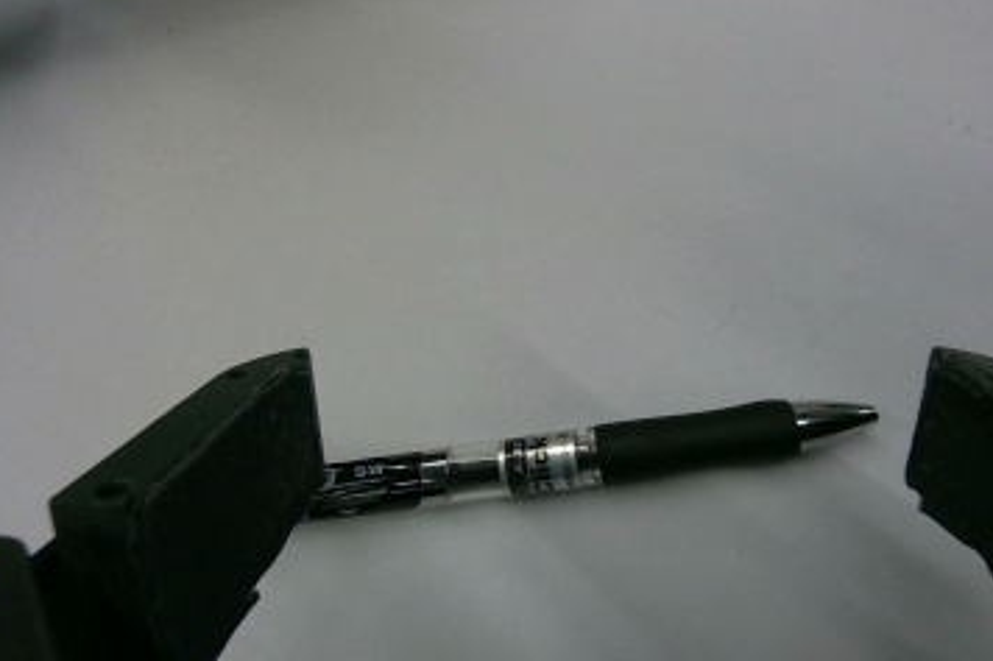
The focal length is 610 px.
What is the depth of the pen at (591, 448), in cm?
12.4
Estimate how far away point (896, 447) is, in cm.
12.0
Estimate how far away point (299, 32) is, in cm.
22.6
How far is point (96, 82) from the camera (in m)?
0.23
